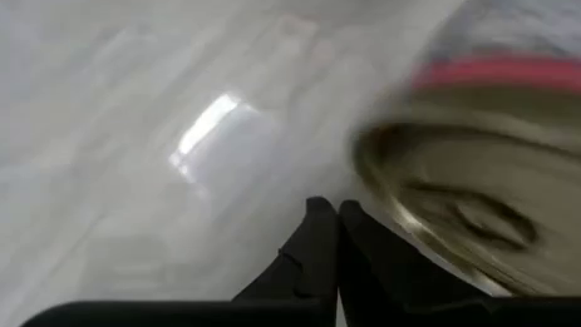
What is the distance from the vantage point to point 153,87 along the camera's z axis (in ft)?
0.385

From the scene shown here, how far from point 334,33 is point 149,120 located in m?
0.061

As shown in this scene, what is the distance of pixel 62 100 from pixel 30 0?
0.032 metres

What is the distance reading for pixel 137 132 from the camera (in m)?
0.116

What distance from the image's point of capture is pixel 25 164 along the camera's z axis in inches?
4.44

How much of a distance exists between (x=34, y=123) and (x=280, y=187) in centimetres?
7.2

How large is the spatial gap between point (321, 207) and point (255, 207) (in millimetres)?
23

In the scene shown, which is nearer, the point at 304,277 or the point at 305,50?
the point at 304,277

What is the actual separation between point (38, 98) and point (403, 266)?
0.108 metres

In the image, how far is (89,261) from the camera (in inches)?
4.40

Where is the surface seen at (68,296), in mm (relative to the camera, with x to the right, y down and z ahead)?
(-60, 36, 110)

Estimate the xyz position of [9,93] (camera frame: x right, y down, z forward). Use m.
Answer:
(-0.079, -0.020, 0.114)

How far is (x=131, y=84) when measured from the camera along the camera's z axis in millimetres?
117

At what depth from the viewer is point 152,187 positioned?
0.115m

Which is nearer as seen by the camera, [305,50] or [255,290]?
[255,290]

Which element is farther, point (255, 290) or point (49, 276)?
point (49, 276)

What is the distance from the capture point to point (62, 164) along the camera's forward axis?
11.3 centimetres

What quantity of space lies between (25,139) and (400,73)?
0.110 meters

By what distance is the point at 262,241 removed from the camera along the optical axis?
0.116 m

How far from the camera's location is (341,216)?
0.095 metres

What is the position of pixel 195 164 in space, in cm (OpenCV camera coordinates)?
(-2.7, 0.0, 11.6)
